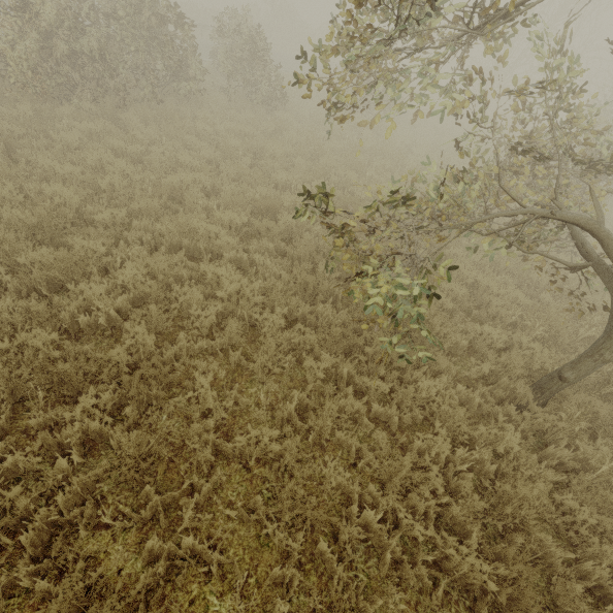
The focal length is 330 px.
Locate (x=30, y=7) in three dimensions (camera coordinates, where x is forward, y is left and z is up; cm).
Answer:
(903, 735, 796)

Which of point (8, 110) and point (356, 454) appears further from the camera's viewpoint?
point (8, 110)

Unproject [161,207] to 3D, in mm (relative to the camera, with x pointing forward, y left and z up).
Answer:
(6996, 3029, 2063)

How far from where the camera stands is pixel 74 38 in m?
9.42

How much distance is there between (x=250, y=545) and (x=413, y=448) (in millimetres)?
2196

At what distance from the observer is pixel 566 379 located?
4.27 meters

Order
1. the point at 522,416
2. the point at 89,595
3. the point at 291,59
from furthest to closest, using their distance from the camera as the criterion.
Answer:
the point at 291,59 → the point at 522,416 → the point at 89,595

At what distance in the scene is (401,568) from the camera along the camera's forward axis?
10.5 feet

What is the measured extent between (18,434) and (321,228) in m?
6.06

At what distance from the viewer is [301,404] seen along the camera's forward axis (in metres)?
4.38

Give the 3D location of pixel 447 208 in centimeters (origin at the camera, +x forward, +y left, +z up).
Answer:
(428, -184, 127)

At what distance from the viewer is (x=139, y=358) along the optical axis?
4.33 metres

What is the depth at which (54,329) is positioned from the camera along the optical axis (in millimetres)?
4333

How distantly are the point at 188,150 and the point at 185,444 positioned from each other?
9.11 metres

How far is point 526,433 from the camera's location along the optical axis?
461cm

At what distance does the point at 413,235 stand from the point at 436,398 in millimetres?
2289

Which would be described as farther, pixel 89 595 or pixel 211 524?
pixel 211 524

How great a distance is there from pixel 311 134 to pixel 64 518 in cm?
1206

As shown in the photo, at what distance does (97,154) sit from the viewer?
7.64 m

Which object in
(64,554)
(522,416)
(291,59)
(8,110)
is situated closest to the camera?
(64,554)

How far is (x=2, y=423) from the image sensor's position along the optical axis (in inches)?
135

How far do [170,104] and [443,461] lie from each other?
13461 mm

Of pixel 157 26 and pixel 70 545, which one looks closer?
pixel 70 545
